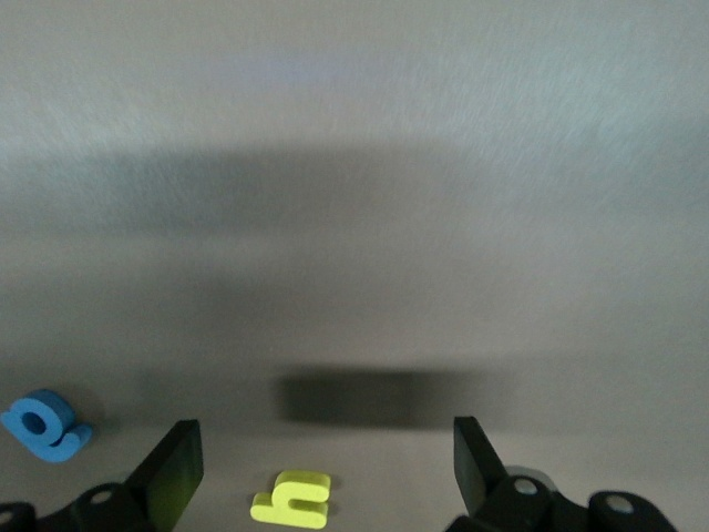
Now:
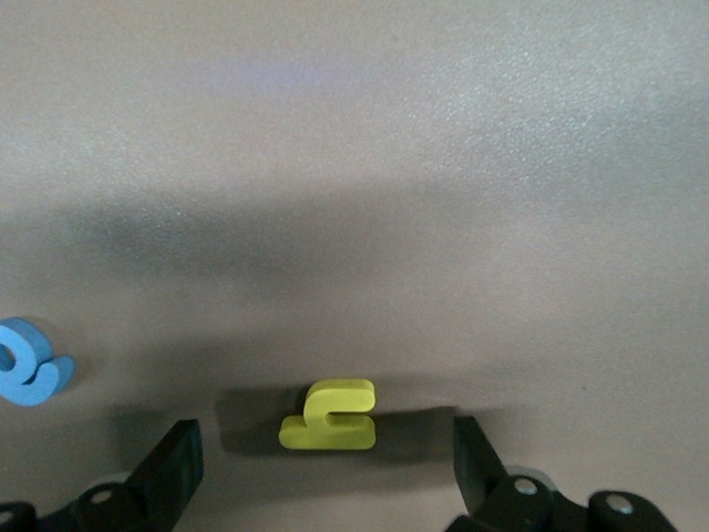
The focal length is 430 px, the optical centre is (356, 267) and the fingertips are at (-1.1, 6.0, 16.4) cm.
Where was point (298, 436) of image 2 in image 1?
[265, 512]
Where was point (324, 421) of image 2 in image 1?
[286, 505]
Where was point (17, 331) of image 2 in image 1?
[45, 403]
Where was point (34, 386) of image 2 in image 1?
[61, 447]
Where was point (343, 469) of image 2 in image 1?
out of view
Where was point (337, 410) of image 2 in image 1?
[298, 498]
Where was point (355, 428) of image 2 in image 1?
[311, 512]
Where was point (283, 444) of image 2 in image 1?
[253, 517]
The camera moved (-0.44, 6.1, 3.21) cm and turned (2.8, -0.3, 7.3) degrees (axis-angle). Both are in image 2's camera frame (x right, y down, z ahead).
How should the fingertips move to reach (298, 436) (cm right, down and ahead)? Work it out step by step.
Match in image 1: (265, 512)
Lens distortion: small
Corrected for the turn = (265, 512) rotated by (-2.8, 0.3, -7.3) degrees = (299, 550)
Parallax in y = 550 - 436 = 114 px
Pixels from centre = 550 - 267 = 283 px
Depth = (focal length * move down - pixels from centre * move ahead) / parallax = (430 * 6.1 - 283 * 3.21) / 114 = (2623 - 908.43) / 114 = 1714.57 / 114 = 15.0 cm
Right of the camera = (x - centre x) * depth / focal length = (298 - 356) * 15.0 / 430 = -2.0 cm
Down from the camera = (y - centre y) * depth / focal length = (436 - 267) * 15.0 / 430 = 5.9 cm
From the fingertips = (right, down, depth) - fingertips = (-2.0, 5.9, 15.0) - (-1.1, 6.0, 16.4) = (-0.9, -0.1, -1.4) cm
If I closed now, would that point be between the fingertips? yes
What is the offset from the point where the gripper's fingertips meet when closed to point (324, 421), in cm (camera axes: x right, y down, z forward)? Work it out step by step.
Match in image 1: (286, 505)
Lens distortion: small
Corrected for the turn = (286, 505) rotated by (-2.8, 0.3, -7.3) degrees = (319, 540)
Parallax in y = 540 - 421 = 119 px
Pixels from centre = 540 - 267 = 273 px
Depth = (focal length * move down - pixels from centre * move ahead) / parallax = (430 * 6.1 - 273 * 3.21) / 119 = (2623 - 876.33) / 119 = 1746.67 / 119 = 14.7 cm
Right of the camera = (x - centre x) * depth / focal length = (324 - 356) * 14.7 / 430 = -1.1 cm
Down from the camera = (y - centre y) * depth / focal length = (421 - 267) * 14.7 / 430 = 5.3 cm
From the fingertips = (right, down, depth) - fingertips = (-1.1, 5.3, 14.7) - (-1.1, 6.0, 16.4) = (0.0, -0.7, -1.7) cm
If I closed now, would that point be between the fingertips? yes
